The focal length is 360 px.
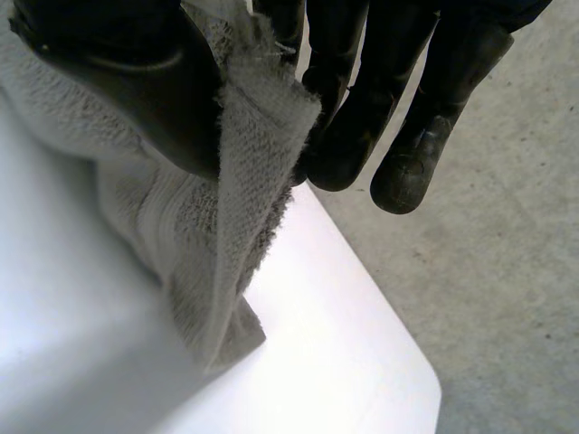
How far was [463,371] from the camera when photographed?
681 mm

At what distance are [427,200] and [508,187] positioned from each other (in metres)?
0.135

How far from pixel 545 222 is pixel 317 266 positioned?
38.8cm

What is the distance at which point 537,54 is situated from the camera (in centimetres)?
57.2

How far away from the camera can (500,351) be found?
2.119 feet

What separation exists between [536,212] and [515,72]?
0.238 m

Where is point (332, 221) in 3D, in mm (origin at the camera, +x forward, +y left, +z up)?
(771, -99, -17)

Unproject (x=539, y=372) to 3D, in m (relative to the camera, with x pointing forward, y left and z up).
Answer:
(0.620, -0.445, -0.278)

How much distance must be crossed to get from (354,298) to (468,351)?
249mm

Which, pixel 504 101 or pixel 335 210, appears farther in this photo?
pixel 335 210

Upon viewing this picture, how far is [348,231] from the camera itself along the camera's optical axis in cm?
76.1

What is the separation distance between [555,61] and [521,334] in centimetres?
46.1

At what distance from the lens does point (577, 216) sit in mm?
570

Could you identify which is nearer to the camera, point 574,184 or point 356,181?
point 574,184

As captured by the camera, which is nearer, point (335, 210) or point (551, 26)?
point (551, 26)

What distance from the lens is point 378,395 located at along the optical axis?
534mm

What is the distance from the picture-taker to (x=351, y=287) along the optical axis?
2.174 feet

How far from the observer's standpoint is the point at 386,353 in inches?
24.11

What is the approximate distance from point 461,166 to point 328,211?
0.274m

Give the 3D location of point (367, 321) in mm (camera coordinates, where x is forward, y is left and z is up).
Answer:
(632, -144, -191)

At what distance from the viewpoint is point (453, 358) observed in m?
0.687
